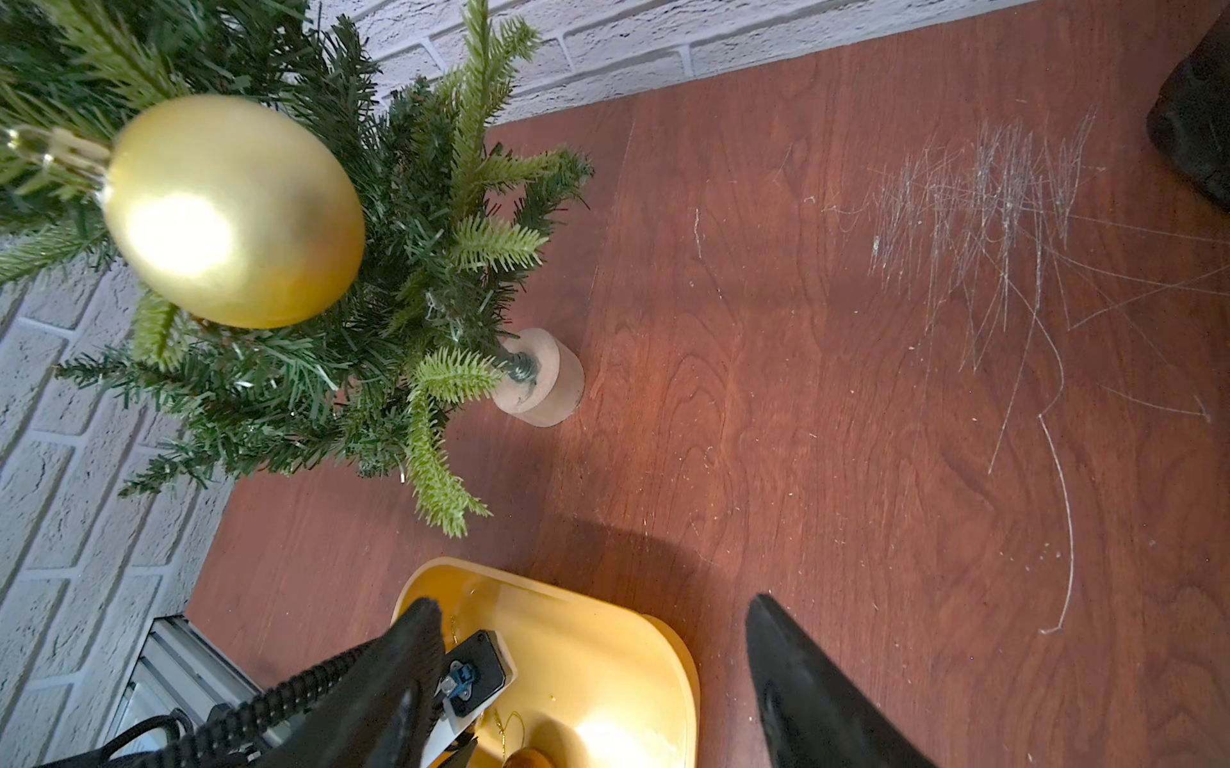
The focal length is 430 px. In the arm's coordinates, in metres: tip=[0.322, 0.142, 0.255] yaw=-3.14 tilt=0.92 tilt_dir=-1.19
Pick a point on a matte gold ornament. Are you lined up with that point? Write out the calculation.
Matte gold ornament: at (233, 212)
Where the gripper would land if it went straight down: (750, 579)
Offset right in the picture ≈ -0.068 m
Offset up in the picture ≈ 0.084 m
Picture right, in the arm's axes = (cos(yaw), sin(yaw)) = (cos(-3.14), sin(-3.14)) = (-1.000, -0.002)
Picture up, in the arm's axes = (-sin(yaw), cos(yaw)) = (0.002, -1.000)
Move = offset right × picture right + offset up × picture up = -0.068 × (-1.000, -0.002) + 0.084 × (0.002, -1.000) = (0.068, -0.084) m
New position = tip + move = (0.322, 0.142) + (0.068, -0.084) = (0.390, 0.058) m
Length of the move = √(0.068² + (-0.084)²) = 0.108 m
Lined up (within 0.02 m)? 0.108 ≥ 0.02, so no
